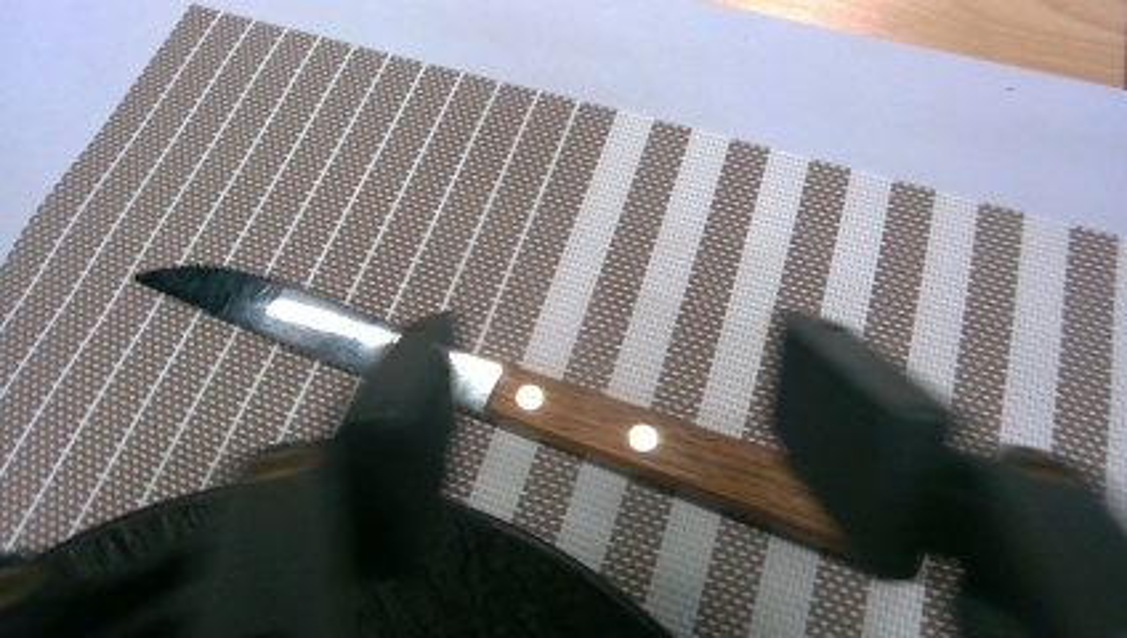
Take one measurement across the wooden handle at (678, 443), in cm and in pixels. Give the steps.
True size ≈ 1.3 cm
Opposite edges: (664, 481), (686, 424)
Apparent size = √((686 - 664)² + (481 - 424)²) = 61 px
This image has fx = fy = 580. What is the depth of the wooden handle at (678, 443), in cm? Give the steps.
Distance from the camera = focal length × true size / apparent size = 580 × 1.3 / 61 = 12.4 cm
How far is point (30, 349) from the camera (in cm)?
15.4
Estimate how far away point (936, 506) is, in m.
0.067
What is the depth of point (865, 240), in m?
0.151
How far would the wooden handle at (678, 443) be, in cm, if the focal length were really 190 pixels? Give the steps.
Distance from the camera = focal length × true size / apparent size = 190 × 1.3 / 61 = 4.0 cm
